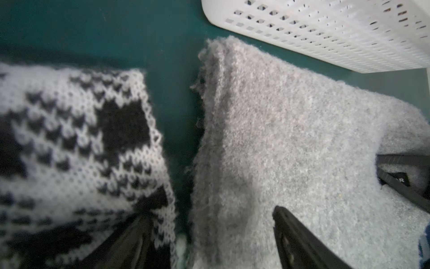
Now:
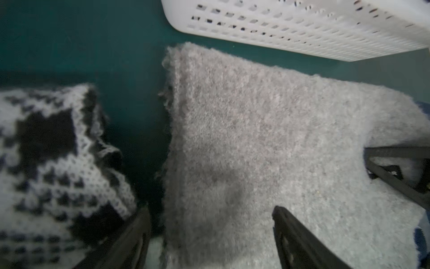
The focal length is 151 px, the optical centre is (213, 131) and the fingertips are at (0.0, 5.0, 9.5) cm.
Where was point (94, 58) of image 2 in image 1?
[128, 43]
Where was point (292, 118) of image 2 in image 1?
[322, 121]
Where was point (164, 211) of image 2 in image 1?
[193, 207]
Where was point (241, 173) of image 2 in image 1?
[273, 172]
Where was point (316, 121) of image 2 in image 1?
[342, 125]
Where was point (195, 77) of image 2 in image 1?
[240, 71]
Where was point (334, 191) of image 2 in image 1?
[353, 196]
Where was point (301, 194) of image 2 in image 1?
[325, 196]
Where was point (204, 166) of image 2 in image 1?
[242, 162]
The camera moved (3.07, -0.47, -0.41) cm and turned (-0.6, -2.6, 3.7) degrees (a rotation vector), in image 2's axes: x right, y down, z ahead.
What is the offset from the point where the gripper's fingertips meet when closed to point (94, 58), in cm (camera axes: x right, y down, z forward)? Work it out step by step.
Same point in image 1: (128, 43)
Lens distortion: small
With the camera's turn undone = (128, 43) rotated by (0.6, 2.6, -3.7) degrees = (131, 48)
Parallax in x = 131 - 94 = 37 px
Pixels from centre = 131 - 213 = -82 px
Depth = (focal length * move right - pixels from centre * move ahead) / parallax = (151 * 3.07 - (-82) * (-0.41)) / 37 = (463.57 - 33.62) / 37 = 429.95 / 37 = 11.6 cm
Right of the camera ~ -9.3 cm
Down from the camera ~ -5.3 cm
Offset = (right, down, depth) - fingertips = (-9.3, -5.3, 11.6) - (0.0, 5.0, 9.5) = (-9.3, -10.3, 2.1) cm
Would closing now pinch that exact spot? no
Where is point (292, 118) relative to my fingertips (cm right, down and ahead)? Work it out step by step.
Same point in image 1: (322, 121)
Lens distortion: small
With the camera's turn undone = (322, 121) rotated by (0.6, 2.6, -3.7) degrees = (332, 112)
Parallax in x = 332 - 292 = 40 px
Pixels from centre = 332 - 213 = 119 px
Depth = (focal length * move right - pixels from centre * move ahead) / parallax = (151 * 3.07 - 119 * (-0.41)) / 40 = (463.57 - (-48.79)) / 40 = 512.36 / 40 = 12.8 cm
Right of the camera = (x - centre x) * depth / focal length = (292 - 213) * 12.8 / 151 = 6.7 cm
Down from the camera = (y - centre y) * depth / focal length = (118 - 131) * 12.8 / 151 = -1.1 cm
Offset = (right, down, depth) - fingertips = (6.7, -1.1, 12.8) - (0.0, 5.0, 9.5) = (6.7, -6.1, 3.3) cm
Would closing now pinch that exact spot? no
